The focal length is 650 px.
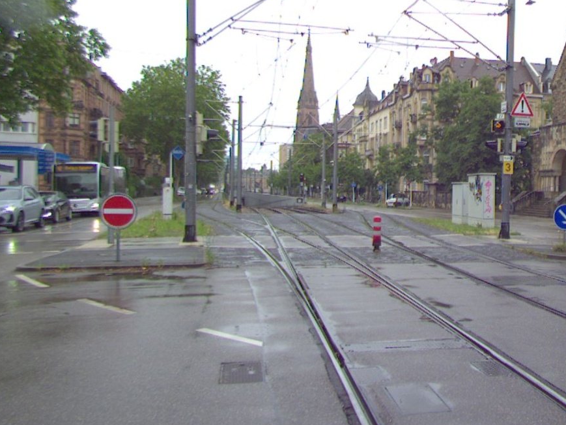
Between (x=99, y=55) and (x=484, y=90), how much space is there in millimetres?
33298

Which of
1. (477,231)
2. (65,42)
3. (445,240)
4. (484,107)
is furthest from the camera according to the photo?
(484,107)

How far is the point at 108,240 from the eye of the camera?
18186 mm

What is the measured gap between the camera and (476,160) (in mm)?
55852

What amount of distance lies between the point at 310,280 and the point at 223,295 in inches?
67.4

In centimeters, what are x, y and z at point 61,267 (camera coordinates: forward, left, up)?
(1256, 383, -93)

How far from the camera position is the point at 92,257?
14.9 m

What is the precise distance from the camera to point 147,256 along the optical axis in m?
14.4

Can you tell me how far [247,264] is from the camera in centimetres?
1324

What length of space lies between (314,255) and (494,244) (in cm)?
544

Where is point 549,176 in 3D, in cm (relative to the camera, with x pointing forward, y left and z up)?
(4812, -2092, 265)

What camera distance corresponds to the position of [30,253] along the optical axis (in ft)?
53.5

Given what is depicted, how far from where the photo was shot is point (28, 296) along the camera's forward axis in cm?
1000

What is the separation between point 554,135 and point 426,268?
39671mm

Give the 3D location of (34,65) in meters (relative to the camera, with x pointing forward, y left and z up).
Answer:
(41.27, 14.16, 8.34)

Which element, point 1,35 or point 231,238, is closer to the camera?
point 231,238

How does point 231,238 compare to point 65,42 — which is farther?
point 65,42

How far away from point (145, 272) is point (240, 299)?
3.84 metres

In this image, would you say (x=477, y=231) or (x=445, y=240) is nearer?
(x=445, y=240)

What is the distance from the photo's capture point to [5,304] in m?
9.49

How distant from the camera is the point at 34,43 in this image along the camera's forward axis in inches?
1626

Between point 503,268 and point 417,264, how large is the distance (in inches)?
69.3

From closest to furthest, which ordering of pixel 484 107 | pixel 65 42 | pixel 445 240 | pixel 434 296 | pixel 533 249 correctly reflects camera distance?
pixel 434 296
pixel 533 249
pixel 445 240
pixel 65 42
pixel 484 107
